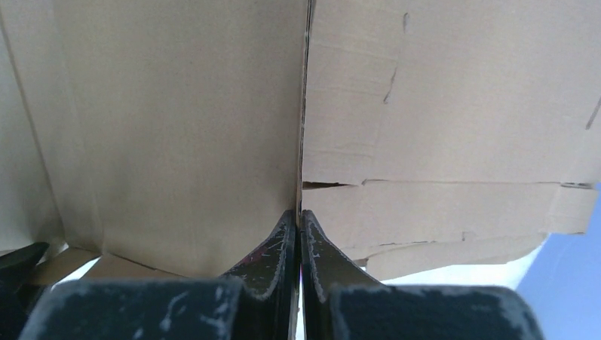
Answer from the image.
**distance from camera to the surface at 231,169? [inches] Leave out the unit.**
7.7

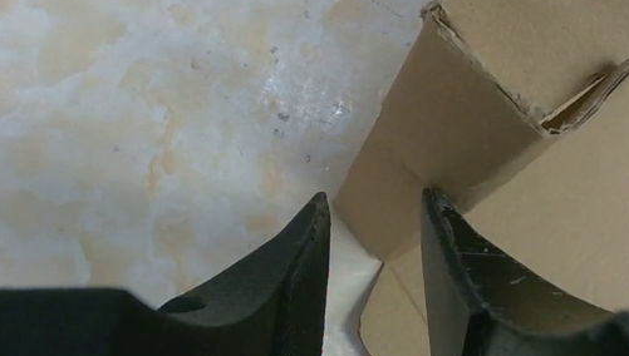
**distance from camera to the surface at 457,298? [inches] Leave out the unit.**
3.1

